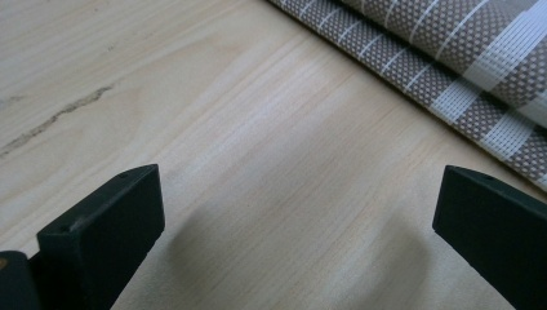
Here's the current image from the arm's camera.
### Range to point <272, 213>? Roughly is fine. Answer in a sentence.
Looking through the camera, point <272, 213> is about 11 centimetres away.

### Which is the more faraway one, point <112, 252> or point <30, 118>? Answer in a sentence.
Looking at point <112, 252> and point <30, 118>, the one further back is point <30, 118>.

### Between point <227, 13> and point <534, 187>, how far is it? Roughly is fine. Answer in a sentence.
The 3D distance between point <534, 187> and point <227, 13> comes to 16 centimetres.

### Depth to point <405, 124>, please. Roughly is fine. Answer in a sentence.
Point <405, 124> is at a depth of 12 centimetres.

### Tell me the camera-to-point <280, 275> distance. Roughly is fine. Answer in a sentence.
The camera sees point <280, 275> at a depth of 10 centimetres.

